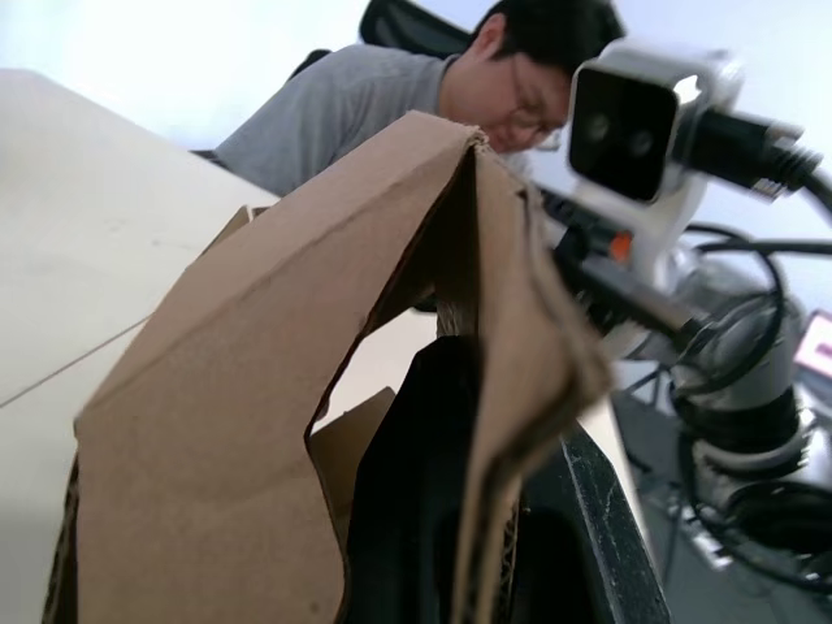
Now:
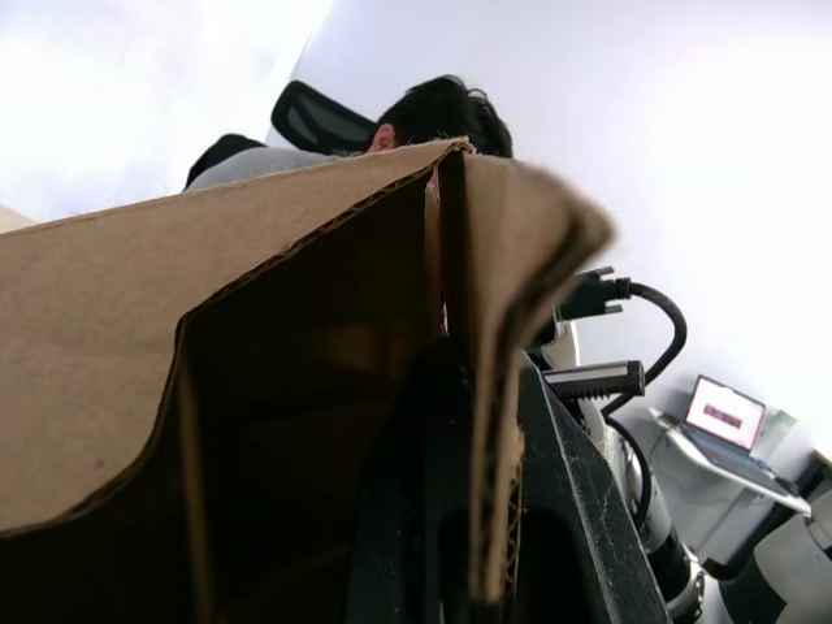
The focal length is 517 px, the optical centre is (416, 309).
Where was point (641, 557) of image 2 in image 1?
on the gripper
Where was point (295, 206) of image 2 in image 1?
moved
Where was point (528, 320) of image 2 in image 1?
on the gripper
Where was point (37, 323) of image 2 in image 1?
moved
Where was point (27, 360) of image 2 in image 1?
moved
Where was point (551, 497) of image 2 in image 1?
on the gripper
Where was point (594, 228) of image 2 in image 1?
on the gripper
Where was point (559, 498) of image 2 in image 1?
on the gripper
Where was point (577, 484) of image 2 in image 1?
on the gripper
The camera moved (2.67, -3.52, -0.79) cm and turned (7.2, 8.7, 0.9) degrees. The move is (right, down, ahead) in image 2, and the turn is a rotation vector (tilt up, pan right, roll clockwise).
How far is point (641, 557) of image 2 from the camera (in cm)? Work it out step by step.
Match in image 1: it moves with the camera, so can't triangulate
Depth by eye ≈ 6.0 cm
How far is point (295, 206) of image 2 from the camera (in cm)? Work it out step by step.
Match in image 1: it moved, so can't triangulate
Depth by eye ≈ 6.7 cm
